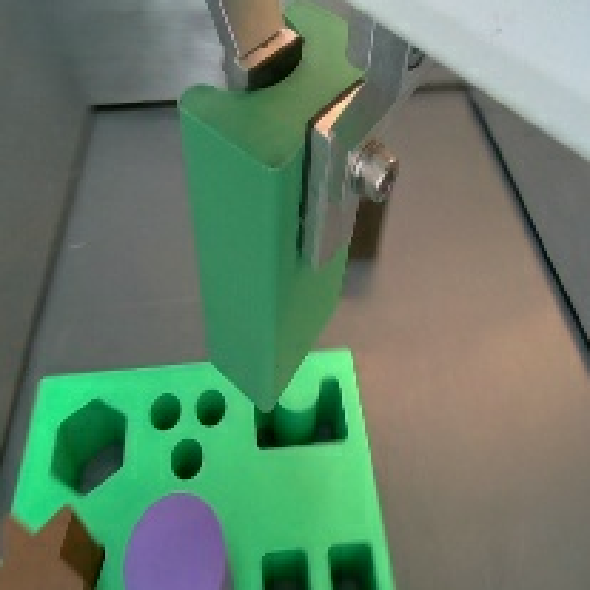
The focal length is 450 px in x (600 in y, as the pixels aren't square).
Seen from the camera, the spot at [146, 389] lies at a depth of 31.4 cm.
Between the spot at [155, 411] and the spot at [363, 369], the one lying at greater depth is the spot at [363, 369].
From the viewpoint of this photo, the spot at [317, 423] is 34.8 cm away.
